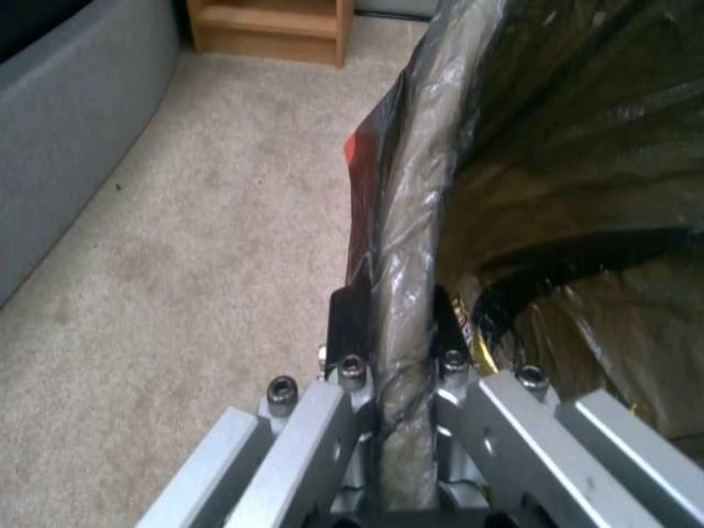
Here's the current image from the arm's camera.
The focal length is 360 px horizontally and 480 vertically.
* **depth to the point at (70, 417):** 41.1 cm
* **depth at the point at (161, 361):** 46.0 cm
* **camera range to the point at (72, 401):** 42.1 cm
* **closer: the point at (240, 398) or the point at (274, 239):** the point at (240, 398)
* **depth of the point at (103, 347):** 46.4 cm
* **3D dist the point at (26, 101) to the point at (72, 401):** 31.4 cm
